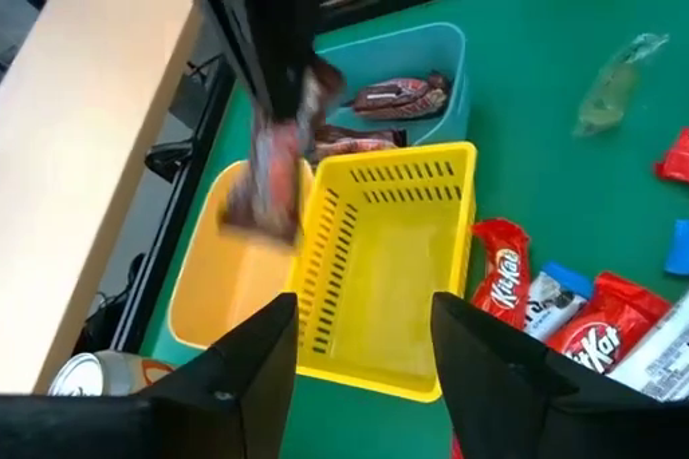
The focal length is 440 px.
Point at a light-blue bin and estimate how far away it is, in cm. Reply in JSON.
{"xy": [409, 52], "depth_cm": 33.8}
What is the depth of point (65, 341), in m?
0.488
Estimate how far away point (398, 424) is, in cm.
27.2
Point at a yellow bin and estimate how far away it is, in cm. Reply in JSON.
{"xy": [390, 209], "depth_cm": 33.5}
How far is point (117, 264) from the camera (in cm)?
51.5
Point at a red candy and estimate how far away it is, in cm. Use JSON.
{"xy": [623, 309], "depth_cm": 22.0}
